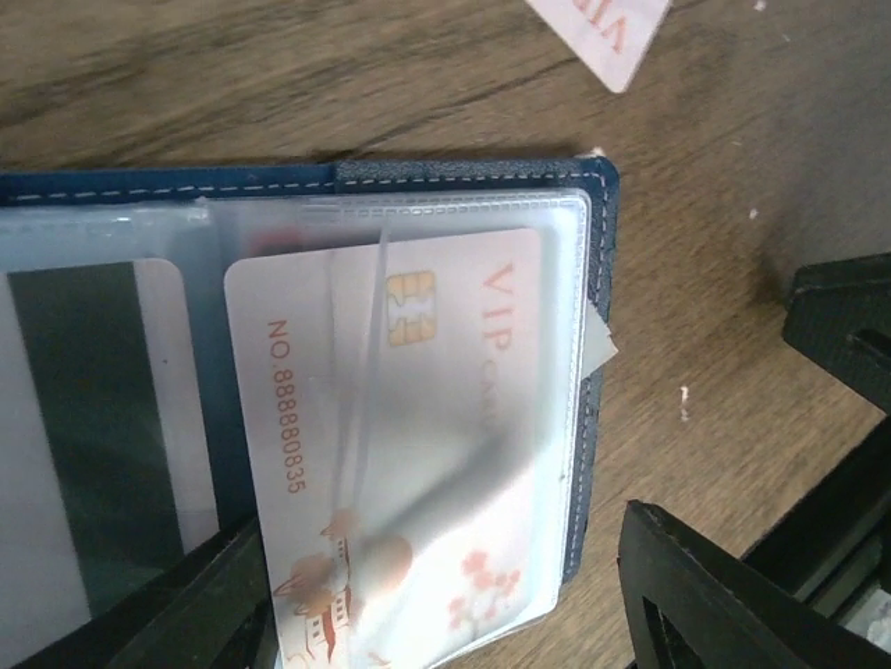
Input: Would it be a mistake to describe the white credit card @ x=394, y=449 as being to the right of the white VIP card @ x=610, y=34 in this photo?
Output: yes
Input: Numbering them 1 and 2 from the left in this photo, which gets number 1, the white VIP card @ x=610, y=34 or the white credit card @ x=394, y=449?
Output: the white credit card
